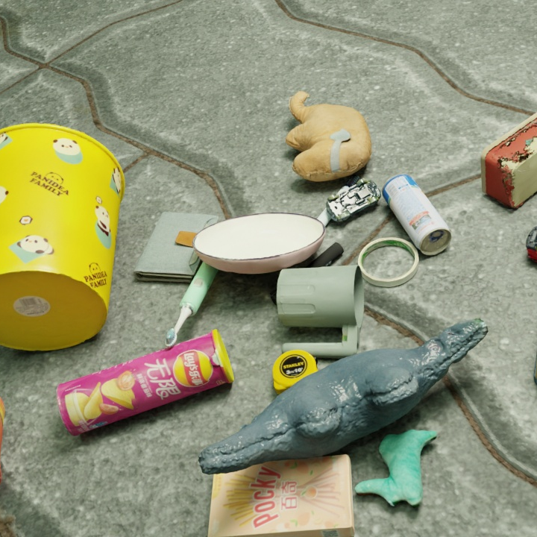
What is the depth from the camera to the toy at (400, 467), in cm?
75.5
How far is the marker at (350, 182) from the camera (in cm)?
107.3
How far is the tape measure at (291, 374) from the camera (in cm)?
86.3
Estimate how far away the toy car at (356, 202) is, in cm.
105.3
